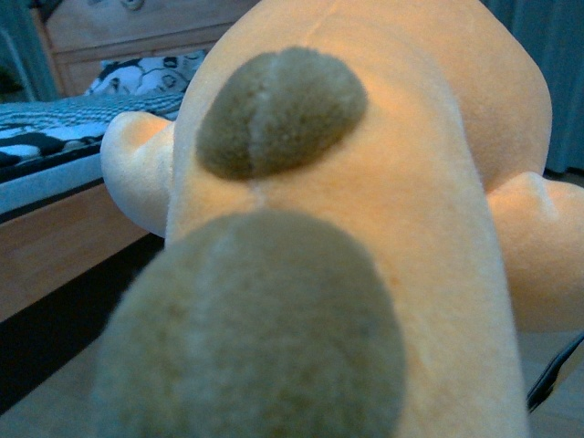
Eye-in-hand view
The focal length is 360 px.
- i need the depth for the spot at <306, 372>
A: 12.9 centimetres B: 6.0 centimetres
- B
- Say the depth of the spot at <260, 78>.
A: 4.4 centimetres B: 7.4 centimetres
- B
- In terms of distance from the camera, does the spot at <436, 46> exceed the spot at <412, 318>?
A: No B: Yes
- B
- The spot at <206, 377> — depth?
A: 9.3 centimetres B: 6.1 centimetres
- B
